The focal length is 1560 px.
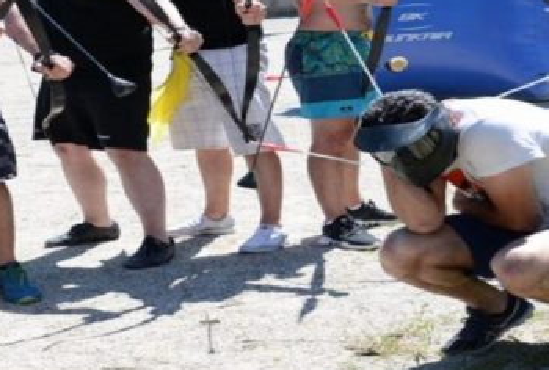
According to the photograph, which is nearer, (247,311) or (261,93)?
(247,311)

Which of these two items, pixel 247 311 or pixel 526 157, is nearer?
pixel 526 157

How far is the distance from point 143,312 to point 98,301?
30 cm

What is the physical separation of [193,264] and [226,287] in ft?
1.65

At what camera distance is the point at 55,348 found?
5323mm

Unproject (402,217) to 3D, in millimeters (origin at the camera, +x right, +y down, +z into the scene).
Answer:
(374, 94, 4558)

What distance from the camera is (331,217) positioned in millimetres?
6746

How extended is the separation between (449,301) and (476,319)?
723mm

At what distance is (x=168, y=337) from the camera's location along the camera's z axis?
17.6 ft

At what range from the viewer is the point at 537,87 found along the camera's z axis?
1087cm

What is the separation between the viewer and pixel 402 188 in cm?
452

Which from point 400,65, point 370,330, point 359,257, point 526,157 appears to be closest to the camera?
point 526,157

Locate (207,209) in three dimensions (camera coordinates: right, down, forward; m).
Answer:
(-0.31, 0.11, 7.15)

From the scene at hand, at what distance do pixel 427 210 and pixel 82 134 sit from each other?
258 centimetres

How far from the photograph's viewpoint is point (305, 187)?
26.7 feet

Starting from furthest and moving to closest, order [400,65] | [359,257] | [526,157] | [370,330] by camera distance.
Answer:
[400,65]
[359,257]
[370,330]
[526,157]

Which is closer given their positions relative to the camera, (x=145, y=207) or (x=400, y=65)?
(x=145, y=207)

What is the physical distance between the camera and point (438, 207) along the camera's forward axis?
4541 mm

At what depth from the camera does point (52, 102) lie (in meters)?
6.21

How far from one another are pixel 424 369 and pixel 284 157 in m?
4.61

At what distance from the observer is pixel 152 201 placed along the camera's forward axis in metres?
6.58

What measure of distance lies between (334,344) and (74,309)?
4.15 feet

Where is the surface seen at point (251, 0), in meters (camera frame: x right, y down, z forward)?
(-0.09, -0.75, 6.32)
